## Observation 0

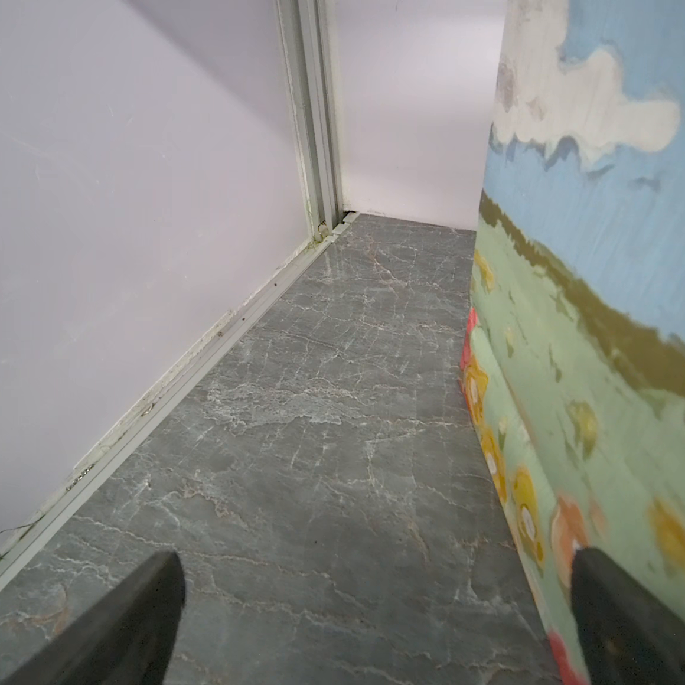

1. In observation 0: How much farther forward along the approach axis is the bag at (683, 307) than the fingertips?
About 0.016 m.
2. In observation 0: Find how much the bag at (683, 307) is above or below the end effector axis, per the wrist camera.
Up by 0.058 m.
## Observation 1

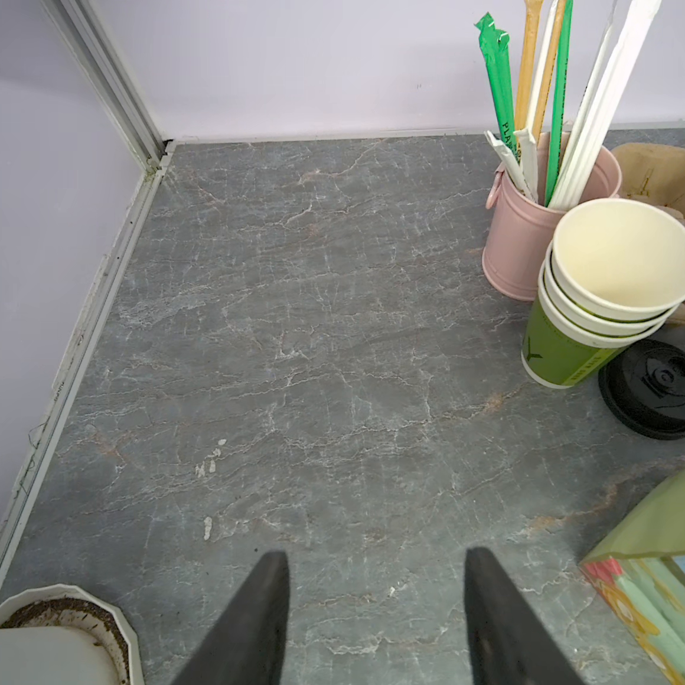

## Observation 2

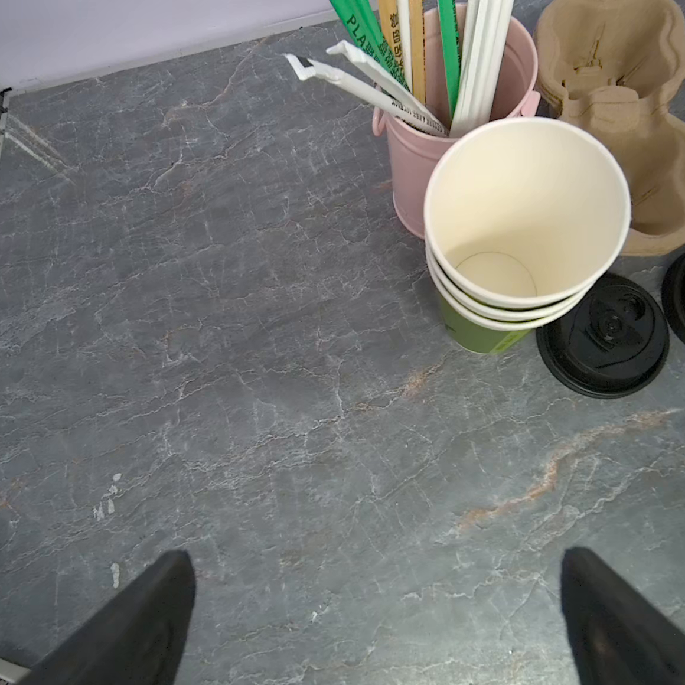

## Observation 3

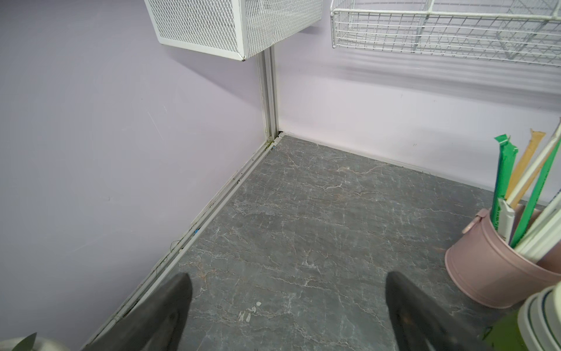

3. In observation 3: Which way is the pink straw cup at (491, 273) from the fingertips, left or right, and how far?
Right by 0.277 m.
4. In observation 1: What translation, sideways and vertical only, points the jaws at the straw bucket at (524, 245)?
Right by 0.147 m / up by 0.004 m.
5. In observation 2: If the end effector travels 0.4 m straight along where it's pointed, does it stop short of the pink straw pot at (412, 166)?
No.
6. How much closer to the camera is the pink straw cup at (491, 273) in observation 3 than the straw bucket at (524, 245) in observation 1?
0.103 m.
